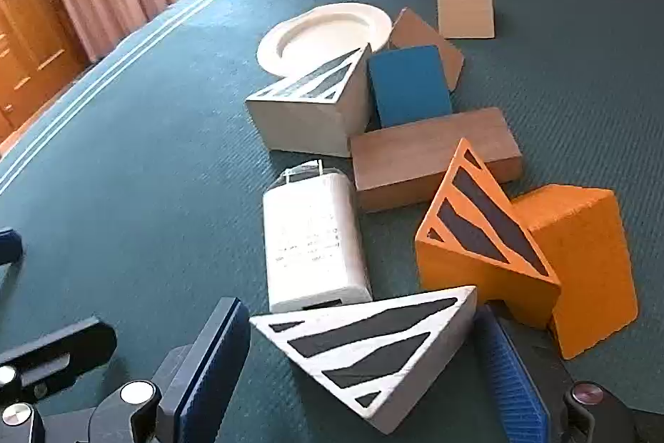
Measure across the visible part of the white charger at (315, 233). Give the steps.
Physical size ≈ 2.9 cm
Endpoints: (264, 241), (357, 228)
Apparent size = √((357 - 264)² + (241 - 228)²) = 94 px
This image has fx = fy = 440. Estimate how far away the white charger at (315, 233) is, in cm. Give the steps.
Distance from the camera = focal length · physical size / apparent size = 440 · 2.9 / 94 = 13.6 cm
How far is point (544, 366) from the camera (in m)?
0.082
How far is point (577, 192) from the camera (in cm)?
12.0
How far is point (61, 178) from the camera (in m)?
0.217
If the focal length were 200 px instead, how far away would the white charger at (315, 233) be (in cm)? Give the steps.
Distance from the camera = focal length · physical size / apparent size = 200 · 2.9 / 94 = 6.2 cm
